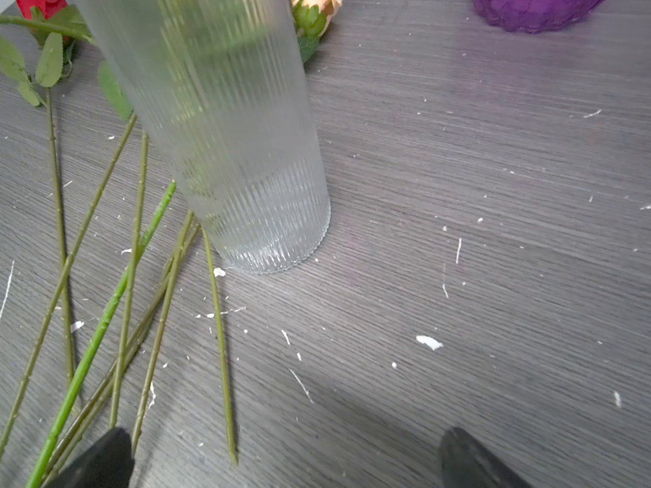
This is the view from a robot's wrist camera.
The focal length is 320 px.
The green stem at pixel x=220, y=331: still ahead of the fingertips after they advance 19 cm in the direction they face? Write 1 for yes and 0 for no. 0
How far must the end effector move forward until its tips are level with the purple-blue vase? About 24.1 cm.
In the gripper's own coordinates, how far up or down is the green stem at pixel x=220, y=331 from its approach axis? 3.9 cm down.
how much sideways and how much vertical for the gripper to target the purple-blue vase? 18.6 cm to the right, 14.4 cm up.
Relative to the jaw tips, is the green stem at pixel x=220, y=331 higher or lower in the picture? Higher.
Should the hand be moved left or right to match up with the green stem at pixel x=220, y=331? Left.
